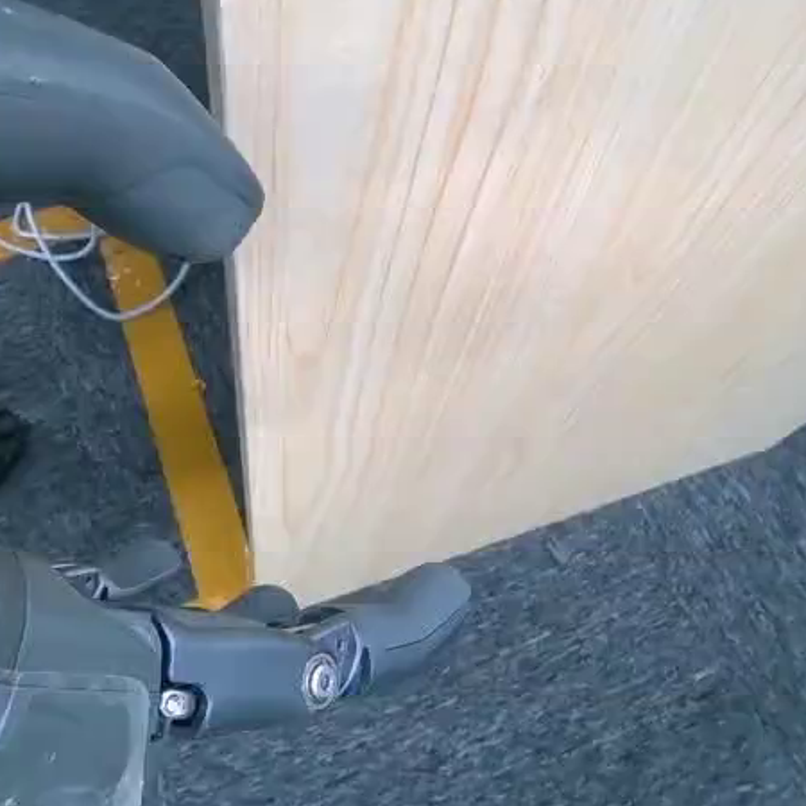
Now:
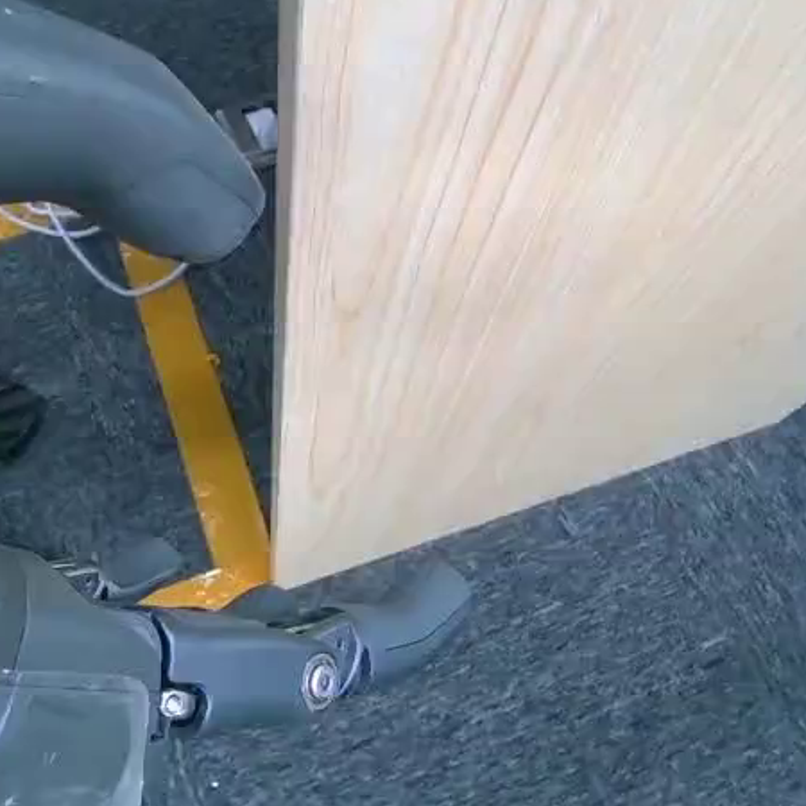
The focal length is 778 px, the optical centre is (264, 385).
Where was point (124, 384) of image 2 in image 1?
[110, 409]
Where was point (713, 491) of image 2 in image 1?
[706, 518]
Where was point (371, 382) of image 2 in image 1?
[339, 423]
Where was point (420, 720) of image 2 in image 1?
[405, 754]
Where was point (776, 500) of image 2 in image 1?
[770, 527]
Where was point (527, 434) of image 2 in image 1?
[508, 466]
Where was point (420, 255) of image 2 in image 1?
[377, 302]
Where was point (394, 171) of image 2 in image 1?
[341, 223]
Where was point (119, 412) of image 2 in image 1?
[104, 438]
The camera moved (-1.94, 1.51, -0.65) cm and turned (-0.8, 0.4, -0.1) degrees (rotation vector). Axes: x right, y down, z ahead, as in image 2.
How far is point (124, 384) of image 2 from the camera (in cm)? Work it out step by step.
Same point in image 1: (110, 409)
Lens distortion: small
Without the rotation = (110, 409) rotated by (0.8, -0.4, 0.1) degrees = (104, 398)
Shift in x = 104 − 124 = -20 px
Pixels from centre = 104 − 264 = -160 px
Depth = (focal length × move right − pixels from centre × move ahead) / shift = (778 × (-1.94) − (-160) × (-0.65)) / (-20) = (-1509.32 − 104) / (-20) = -1613.32 / (-20) = 80.7 cm
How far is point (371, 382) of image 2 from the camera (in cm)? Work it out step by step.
Same point in image 1: (339, 423)
Lens distortion: small
Without the rotation = (339, 423) rotated by (0.8, -0.4, 0.1) degrees = (333, 412)
Shift in x = 333 − 371 = -38 px
Pixels from centre = 333 − 264 = 69 px
Depth = (focal length × move right − pixels from centre × move ahead) / shift = (778 × (-1.94) − 69 × (-0.65)) / (-38) = (-1509.32 − (-44.85)) / (-38) = -1464.47 / (-38) = 38.5 cm
